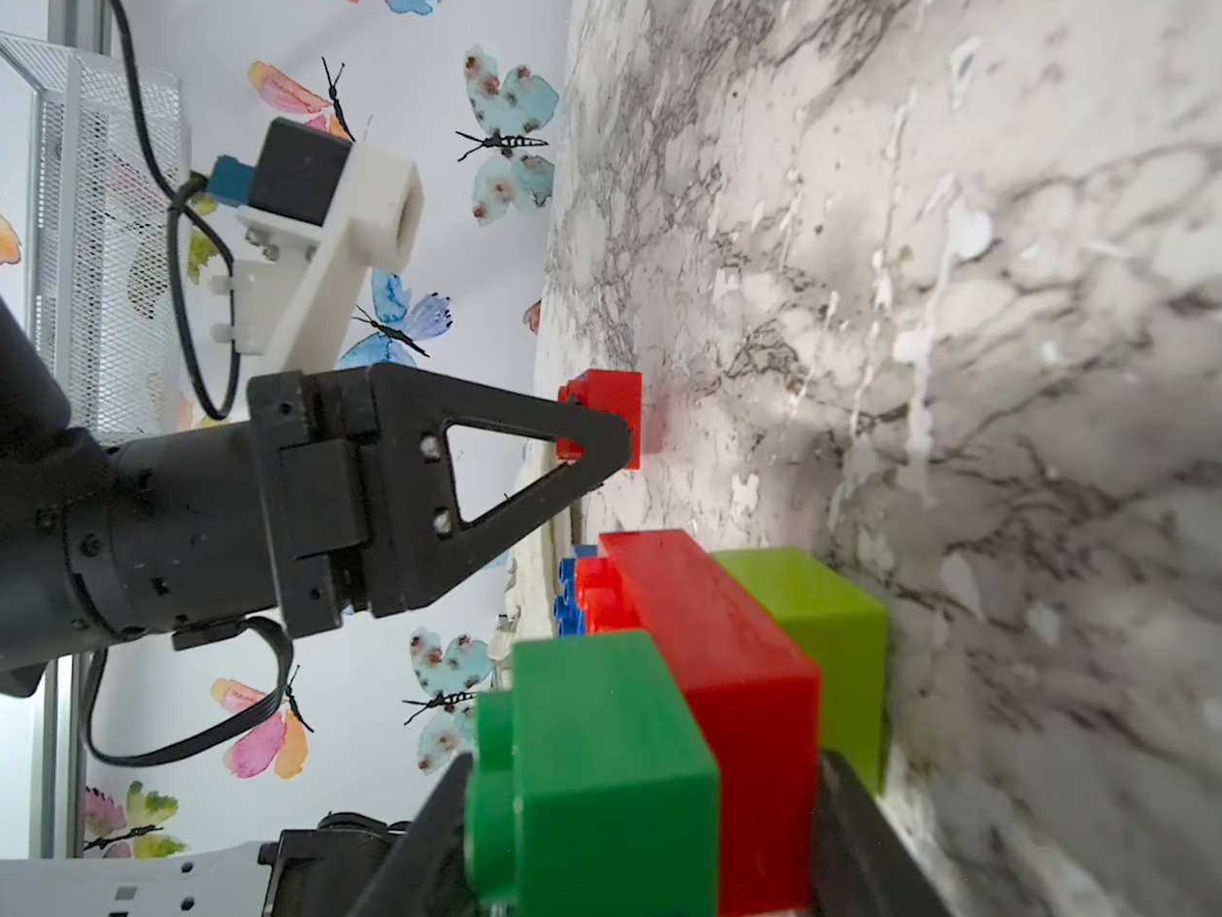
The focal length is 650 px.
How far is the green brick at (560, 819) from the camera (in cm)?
6.5
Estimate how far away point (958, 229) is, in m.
0.099
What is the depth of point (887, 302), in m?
0.114
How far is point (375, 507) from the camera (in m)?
0.170
